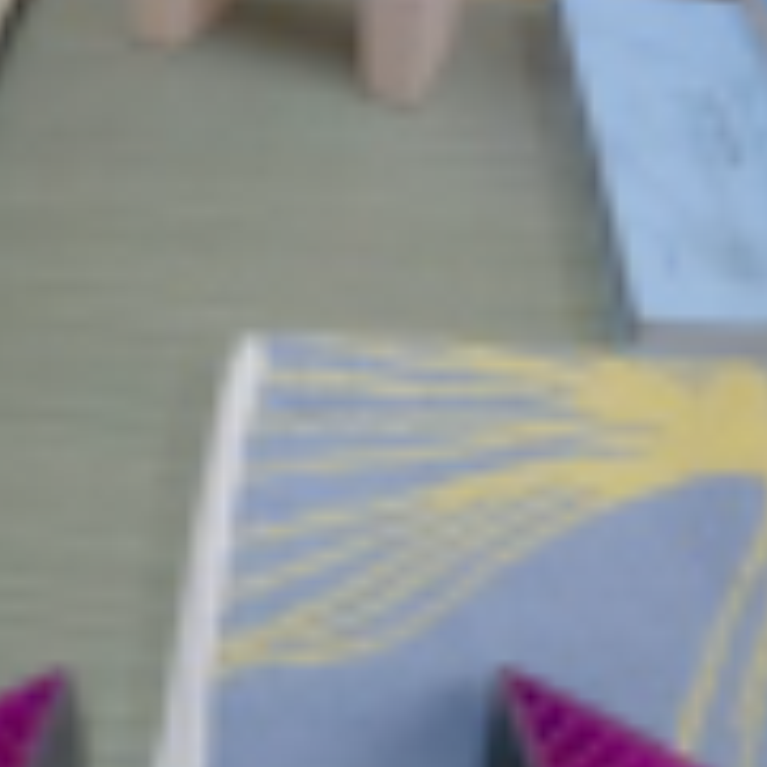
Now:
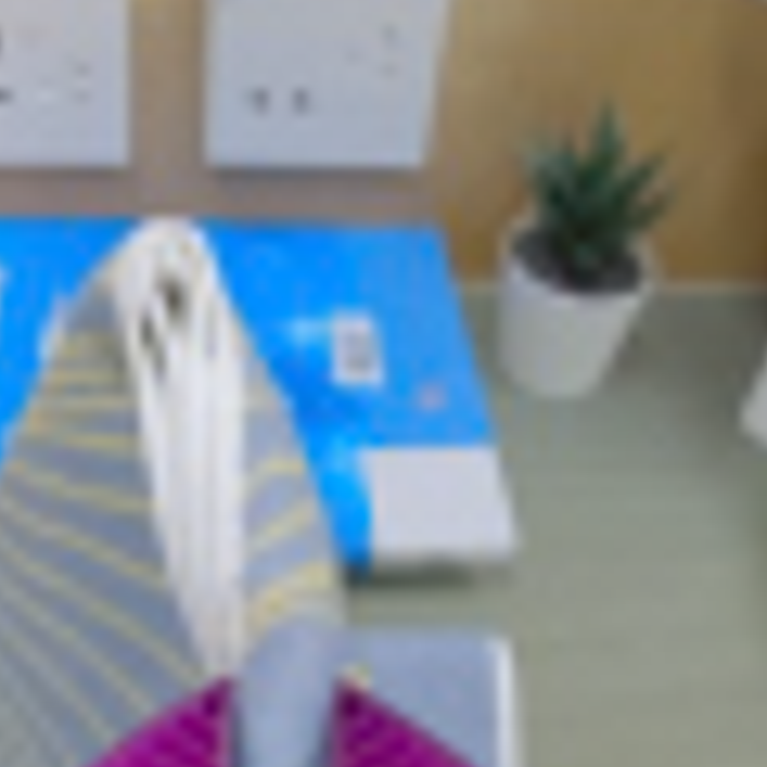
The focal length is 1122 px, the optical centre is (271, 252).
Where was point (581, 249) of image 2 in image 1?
out of view
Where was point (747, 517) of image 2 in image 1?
out of view
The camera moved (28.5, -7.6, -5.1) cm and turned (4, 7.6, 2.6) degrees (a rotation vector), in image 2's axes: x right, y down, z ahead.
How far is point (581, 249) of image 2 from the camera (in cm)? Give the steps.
Same point in image 1: out of view, so can't triangulate
Estimated depth ≈ 42.6 cm
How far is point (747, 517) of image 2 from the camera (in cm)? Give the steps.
Same point in image 1: out of view, so can't triangulate
Estimated depth ≈ 39.5 cm
